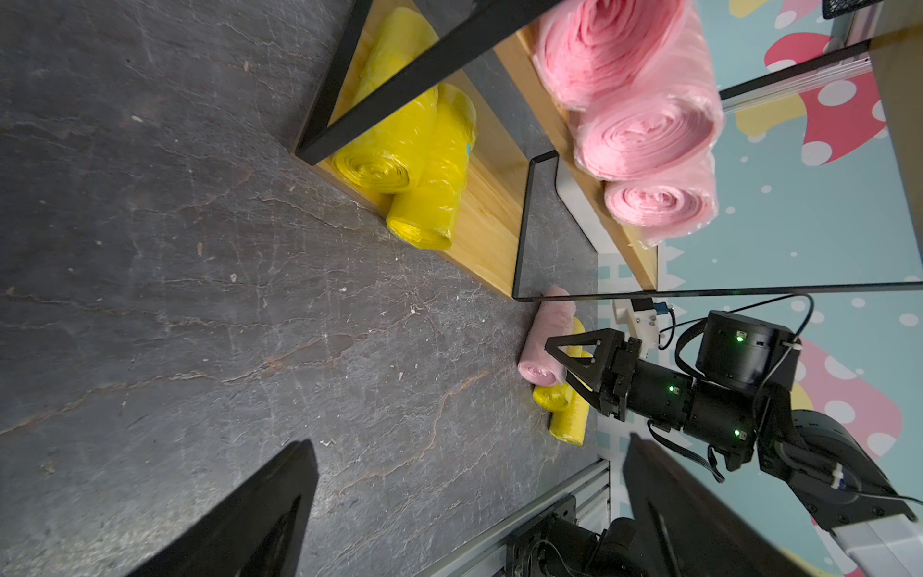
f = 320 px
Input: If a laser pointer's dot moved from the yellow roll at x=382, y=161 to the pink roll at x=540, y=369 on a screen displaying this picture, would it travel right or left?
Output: Right
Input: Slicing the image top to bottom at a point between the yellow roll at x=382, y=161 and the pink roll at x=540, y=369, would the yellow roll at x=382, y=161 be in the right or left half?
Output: Left
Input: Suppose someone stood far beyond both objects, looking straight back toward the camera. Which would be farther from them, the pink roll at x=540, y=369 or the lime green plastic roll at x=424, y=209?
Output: The lime green plastic roll
